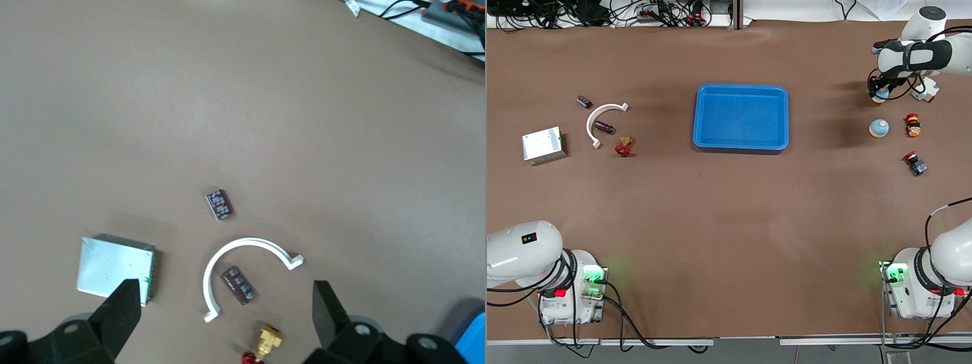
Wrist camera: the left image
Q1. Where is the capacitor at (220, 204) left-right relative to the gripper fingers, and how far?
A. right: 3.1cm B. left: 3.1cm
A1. B.

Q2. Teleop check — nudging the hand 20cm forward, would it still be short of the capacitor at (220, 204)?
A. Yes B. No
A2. A.

